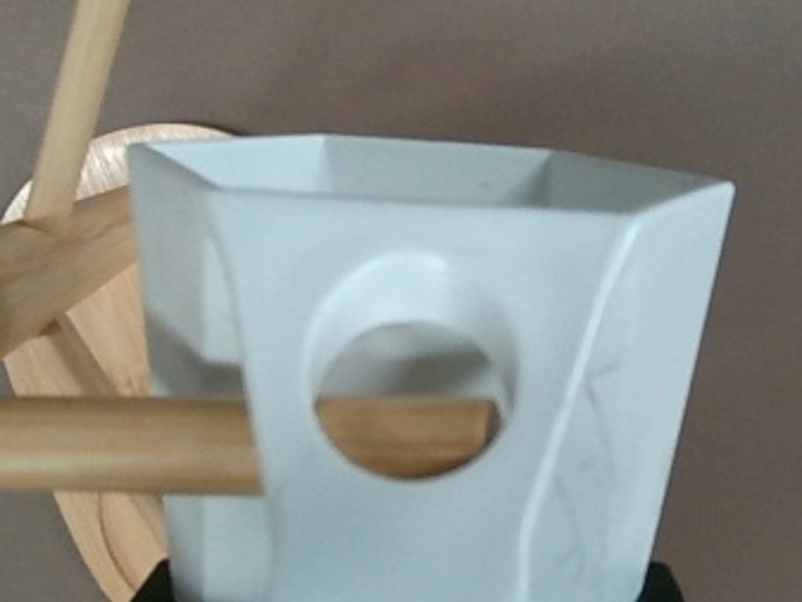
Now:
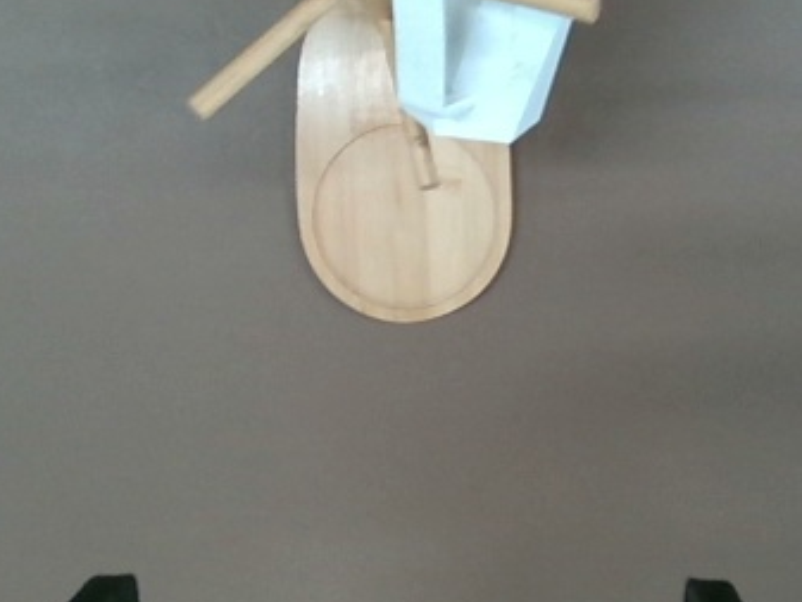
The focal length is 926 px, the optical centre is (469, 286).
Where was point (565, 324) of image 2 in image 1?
hidden
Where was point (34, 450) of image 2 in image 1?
out of view
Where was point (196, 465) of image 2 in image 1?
out of view
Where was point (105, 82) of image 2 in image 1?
out of view
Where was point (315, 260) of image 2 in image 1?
out of view
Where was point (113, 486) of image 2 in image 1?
out of view
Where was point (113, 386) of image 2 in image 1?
out of view
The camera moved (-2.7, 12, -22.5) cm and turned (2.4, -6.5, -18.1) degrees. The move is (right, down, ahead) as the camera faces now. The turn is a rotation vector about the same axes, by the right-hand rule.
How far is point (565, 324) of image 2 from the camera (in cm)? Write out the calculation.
Match in image 1: hidden, so can't triangulate
Estimated depth: about 61.9 cm
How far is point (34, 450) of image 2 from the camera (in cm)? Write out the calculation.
Match in image 1: out of view, so can't triangulate
Estimated depth: about 62.8 cm
